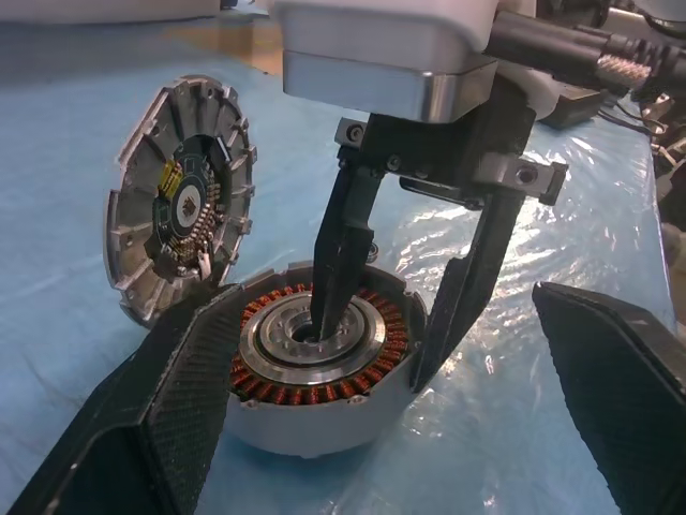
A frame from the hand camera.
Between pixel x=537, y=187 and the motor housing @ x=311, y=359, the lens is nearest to pixel x=537, y=187.
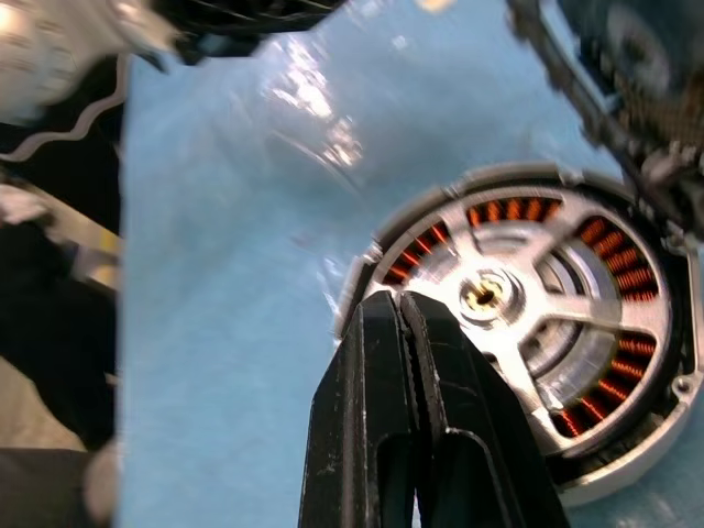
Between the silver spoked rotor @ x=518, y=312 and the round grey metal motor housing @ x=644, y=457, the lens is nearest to the round grey metal motor housing.
